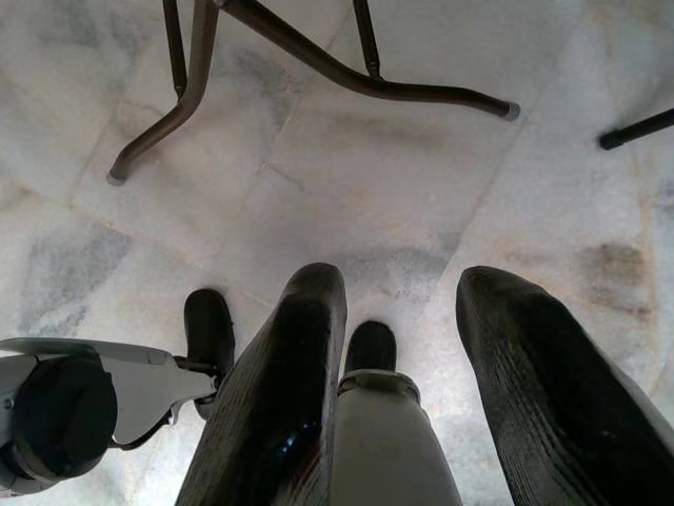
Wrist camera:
Distance, point (333, 214) to the tiled floor at (348, 168) (millimetres)?
My estimate is 74 mm.
What distance is the tiled floor at (348, 168) from the camera at (millimetres)?
It's roughly 644 mm from the lens.
Identify whichever of point (276, 158) and point (542, 295) lies farther from the camera.
Point (276, 158) is deeper.
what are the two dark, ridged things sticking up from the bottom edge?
they look like the gripper's own fingers.
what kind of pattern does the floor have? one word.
marbled
Need to know the nearer one: point (134, 293) or point (538, 295).
Looks like point (538, 295).
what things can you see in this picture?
there's a pale stone floor, some brown metal furniture legs, another dark leg tip at the right, two black gripper fingers, and white and grey robot parts with black feet.
